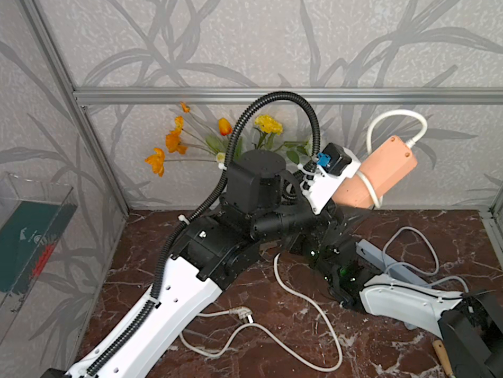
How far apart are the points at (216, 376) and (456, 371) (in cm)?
54.8
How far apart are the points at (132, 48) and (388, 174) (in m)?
0.692
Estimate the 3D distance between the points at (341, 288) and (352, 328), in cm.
29.0
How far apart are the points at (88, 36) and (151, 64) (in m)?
0.138
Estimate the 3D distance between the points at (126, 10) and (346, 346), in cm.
89.6
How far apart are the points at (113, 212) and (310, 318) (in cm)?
70.7
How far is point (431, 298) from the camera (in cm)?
58.7
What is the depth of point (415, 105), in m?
1.018
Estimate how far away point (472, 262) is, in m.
1.104
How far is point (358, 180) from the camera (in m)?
0.570
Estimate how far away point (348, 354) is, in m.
0.931
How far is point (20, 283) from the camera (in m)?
0.624
